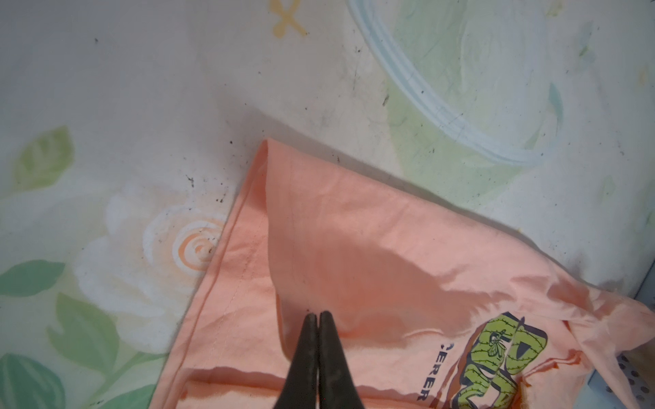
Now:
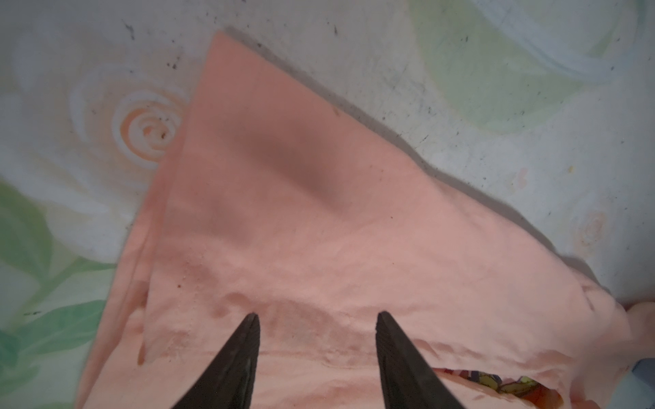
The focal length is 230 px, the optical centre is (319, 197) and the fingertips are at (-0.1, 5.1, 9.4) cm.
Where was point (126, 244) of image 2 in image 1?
[176, 338]
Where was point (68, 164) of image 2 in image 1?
[137, 282]
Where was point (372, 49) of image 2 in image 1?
[365, 168]
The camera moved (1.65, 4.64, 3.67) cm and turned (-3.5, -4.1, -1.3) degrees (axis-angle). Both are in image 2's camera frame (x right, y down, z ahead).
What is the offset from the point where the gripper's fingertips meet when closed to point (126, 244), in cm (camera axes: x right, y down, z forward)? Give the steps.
Match in image 1: (176, 338)
Lens distortion: small
With the camera's turn undone = (176, 338) rotated by (3.5, 4.1, 1.3) degrees = (199, 311)
Parallax in x = 199 − 126 = 73 px
Pixels from centre = 199 − 319 = -120 px
Depth = (focal length × move right − pixels from centre × move ahead) / parallax = (230 × 1.65 − (-120) × 3.67) / 73 = (379.5 − (-440.4)) / 73 = 819.9 / 73 = 11.2 cm
Right of the camera = (x − centre x) × depth / focal length = (126 − 319) × 11.2 / 230 = -9.4 cm
Down from the camera = (y − centre y) × depth / focal length = (244 − 197) × 11.2 / 230 = 2.3 cm
From the fingertips = (right, down, depth) − fingertips = (-9.4, 2.3, 11.2) − (-0.1, 5.1, 9.4) = (-9.3, -2.8, 1.8) cm
Between the fingers? no
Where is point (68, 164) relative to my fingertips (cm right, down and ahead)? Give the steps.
Match in image 1: (137, 282)
Lens distortion: small
With the camera's turn undone = (137, 282) rotated by (3.5, 4.1, 1.3) degrees = (164, 259)
Parallax in x = 164 − 68 = 96 px
Pixels from centre = 164 − 319 = -155 px
Depth = (focal length × move right − pixels from centre × move ahead) / parallax = (230 × 1.65 − (-155) × 3.67) / 96 = (379.5 − (-568.85)) / 96 = 948.35 / 96 = 9.9 cm
Right of the camera = (x − centre x) × depth / focal length = (68 − 319) × 9.9 / 230 = -10.8 cm
Down from the camera = (y − centre y) × depth / focal length = (164 − 197) × 9.9 / 230 = -1.4 cm
From the fingertips = (right, down, depth) − fingertips = (-10.8, -1.4, 9.9) − (-0.1, 5.1, 9.4) = (-10.7, -6.5, 0.5) cm
Between the fingers? no
